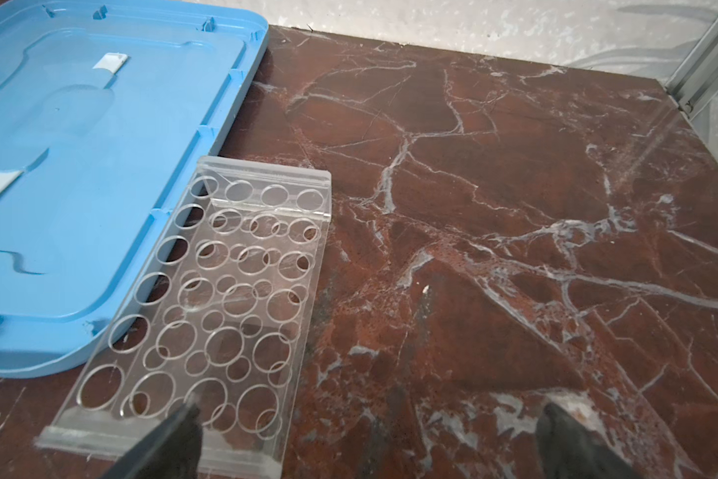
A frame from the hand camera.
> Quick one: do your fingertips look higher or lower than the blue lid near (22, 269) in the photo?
lower
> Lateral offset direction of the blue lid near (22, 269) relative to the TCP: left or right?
left
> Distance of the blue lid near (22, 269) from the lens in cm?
17.5 cm
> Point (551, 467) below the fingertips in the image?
yes
